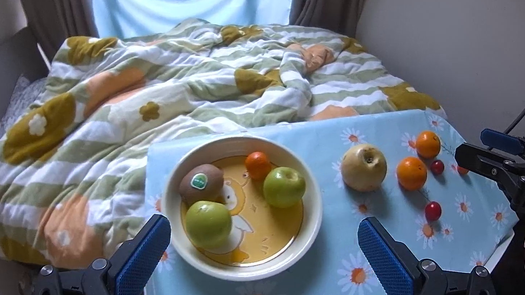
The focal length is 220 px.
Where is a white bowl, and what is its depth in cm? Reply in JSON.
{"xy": [226, 146], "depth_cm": 32.0}
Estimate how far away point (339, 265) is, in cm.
24.7
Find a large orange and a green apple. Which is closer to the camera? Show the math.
Large orange: at (412, 172), depth ≈ 29.9 cm
Green apple: at (284, 185), depth ≈ 25.5 cm
Comparison: 25.5 < 29.9
Closer to the camera: green apple
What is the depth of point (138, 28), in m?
1.10
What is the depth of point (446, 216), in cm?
29.1
